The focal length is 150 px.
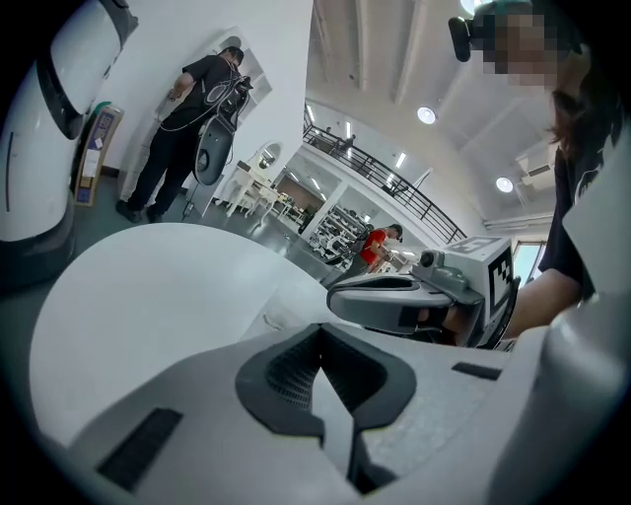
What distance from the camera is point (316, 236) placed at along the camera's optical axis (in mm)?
5151

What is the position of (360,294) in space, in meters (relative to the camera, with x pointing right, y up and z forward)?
(0.036, -0.037, 0.121)

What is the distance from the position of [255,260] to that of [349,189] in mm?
5243

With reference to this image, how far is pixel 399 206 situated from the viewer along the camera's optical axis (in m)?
4.41

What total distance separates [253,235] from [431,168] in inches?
273.97

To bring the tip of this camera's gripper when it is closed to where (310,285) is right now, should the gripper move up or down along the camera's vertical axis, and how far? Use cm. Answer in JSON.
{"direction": "down", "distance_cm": 4.4}

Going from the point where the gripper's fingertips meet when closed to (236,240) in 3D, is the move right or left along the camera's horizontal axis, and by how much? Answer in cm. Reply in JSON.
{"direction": "left", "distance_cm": 20.0}

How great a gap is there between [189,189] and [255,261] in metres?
2.40

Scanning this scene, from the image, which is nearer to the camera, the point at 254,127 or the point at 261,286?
the point at 261,286

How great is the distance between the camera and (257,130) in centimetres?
191.1

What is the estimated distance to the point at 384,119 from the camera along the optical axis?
438.9 centimetres

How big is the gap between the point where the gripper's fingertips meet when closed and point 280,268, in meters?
0.29

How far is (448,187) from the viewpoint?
467.3 centimetres

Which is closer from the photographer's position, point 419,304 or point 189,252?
point 419,304

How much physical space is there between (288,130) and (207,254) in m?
3.37

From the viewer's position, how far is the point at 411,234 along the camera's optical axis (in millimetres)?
4527

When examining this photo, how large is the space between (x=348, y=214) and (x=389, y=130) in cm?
396.0

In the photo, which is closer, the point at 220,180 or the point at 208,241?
the point at 208,241

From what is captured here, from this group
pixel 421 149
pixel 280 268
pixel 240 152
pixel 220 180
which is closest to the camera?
pixel 280 268

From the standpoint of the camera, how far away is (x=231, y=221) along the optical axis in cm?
226.0

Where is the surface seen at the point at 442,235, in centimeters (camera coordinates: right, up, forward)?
(446.8, 56.5, 443.3)

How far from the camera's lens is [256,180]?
7.575 ft

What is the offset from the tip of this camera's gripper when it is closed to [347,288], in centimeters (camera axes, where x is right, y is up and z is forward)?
(1.9, 1.9, 2.3)

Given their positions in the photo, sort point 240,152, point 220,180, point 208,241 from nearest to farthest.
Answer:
point 208,241 < point 220,180 < point 240,152

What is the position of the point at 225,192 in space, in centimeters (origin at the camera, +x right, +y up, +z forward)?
(-166.8, 105.0, 233.5)

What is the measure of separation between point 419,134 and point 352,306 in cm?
709.2

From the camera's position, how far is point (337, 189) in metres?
4.85
